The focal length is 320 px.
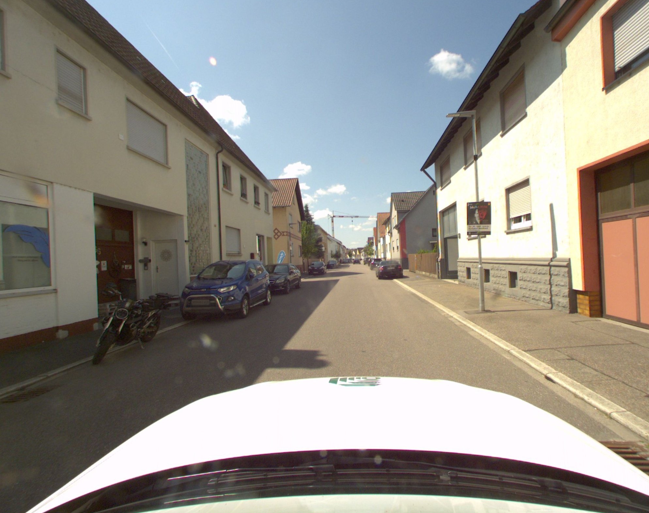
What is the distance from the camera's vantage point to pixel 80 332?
25.3ft

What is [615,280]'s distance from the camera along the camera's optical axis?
581 cm

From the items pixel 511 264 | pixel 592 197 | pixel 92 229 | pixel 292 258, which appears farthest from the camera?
pixel 292 258

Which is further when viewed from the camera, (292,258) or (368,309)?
(292,258)

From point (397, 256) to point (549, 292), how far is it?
30442 mm

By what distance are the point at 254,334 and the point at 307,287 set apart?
1157 centimetres

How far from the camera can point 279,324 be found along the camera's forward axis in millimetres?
7819

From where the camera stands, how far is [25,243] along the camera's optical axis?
669 centimetres

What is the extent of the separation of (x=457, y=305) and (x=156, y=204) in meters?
9.89

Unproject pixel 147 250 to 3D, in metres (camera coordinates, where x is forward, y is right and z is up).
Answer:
(12.37, -6.49, 0.23)

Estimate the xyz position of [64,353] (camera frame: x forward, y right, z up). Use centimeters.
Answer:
(638, -483, -179)

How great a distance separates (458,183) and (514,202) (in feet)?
17.9

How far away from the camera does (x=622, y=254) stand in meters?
5.64

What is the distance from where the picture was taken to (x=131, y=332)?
610cm

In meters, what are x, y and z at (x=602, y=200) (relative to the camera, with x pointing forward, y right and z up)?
(6.14, 5.84, 1.15)

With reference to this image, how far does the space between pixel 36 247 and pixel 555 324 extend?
10451 mm

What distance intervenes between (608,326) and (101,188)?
11599mm

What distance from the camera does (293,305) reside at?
11106 millimetres

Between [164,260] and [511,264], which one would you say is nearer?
[511,264]

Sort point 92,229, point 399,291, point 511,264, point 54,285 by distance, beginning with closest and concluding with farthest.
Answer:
1. point 54,285
2. point 92,229
3. point 511,264
4. point 399,291

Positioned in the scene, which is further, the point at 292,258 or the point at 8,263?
the point at 292,258

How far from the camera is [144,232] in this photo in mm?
12366

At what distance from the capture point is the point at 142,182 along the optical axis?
10.1m
